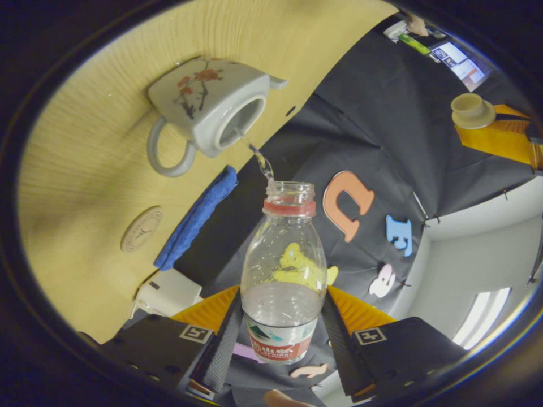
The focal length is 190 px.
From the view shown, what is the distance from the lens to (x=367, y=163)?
964mm

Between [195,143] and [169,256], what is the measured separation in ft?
1.382

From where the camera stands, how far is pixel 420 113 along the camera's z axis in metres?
0.593

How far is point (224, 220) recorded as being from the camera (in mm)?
666

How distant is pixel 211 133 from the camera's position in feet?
0.262

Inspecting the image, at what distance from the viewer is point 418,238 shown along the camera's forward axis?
44.08 inches

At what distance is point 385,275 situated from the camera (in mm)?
916

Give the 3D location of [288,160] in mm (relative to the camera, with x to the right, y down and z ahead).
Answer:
(72, -217, 780)

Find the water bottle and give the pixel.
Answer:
(284, 271)

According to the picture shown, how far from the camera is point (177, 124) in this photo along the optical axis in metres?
0.072

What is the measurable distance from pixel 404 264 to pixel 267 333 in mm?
1399

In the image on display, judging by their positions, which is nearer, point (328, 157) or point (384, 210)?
point (328, 157)

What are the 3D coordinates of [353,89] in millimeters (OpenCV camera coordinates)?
(377, -632, 643)

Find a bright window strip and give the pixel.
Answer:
(476, 316)

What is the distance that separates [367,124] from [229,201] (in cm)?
88.0

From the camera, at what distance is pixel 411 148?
0.766 m

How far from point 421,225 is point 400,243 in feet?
1.405

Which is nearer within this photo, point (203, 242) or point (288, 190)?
point (288, 190)

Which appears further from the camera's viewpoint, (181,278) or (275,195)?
(181,278)
